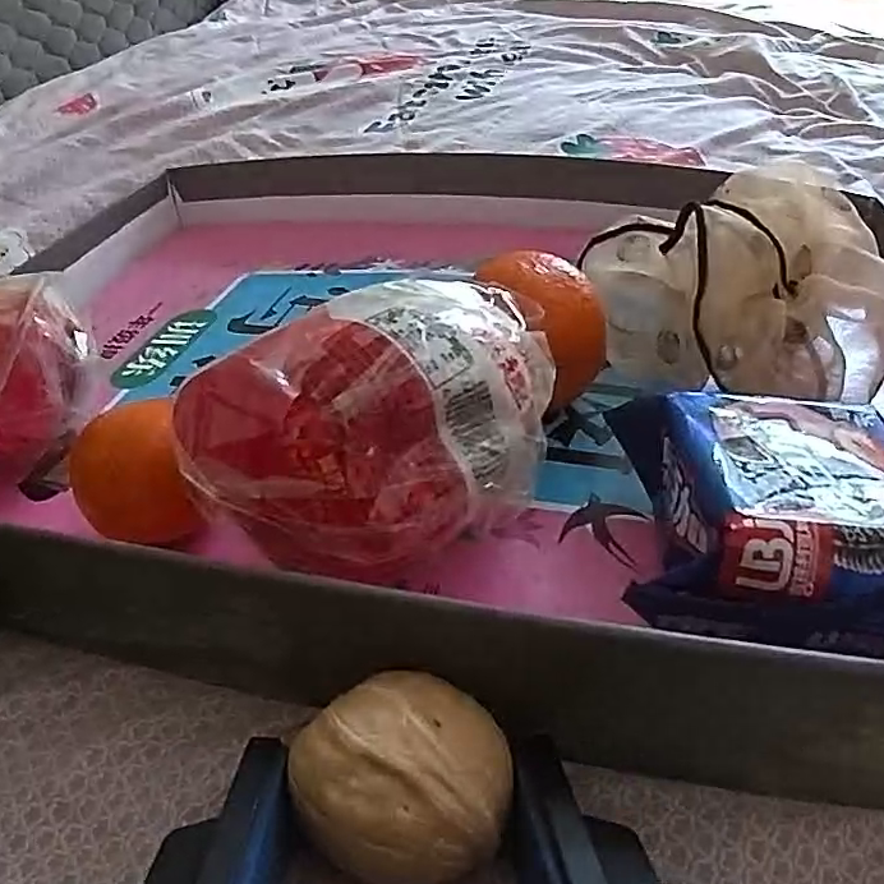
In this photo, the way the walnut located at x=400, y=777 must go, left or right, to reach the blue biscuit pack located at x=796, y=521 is right.
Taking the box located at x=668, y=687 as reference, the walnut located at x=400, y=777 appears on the left side in the photo.
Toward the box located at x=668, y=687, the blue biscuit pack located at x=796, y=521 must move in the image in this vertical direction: down.
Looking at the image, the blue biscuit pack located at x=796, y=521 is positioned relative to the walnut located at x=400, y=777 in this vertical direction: up.
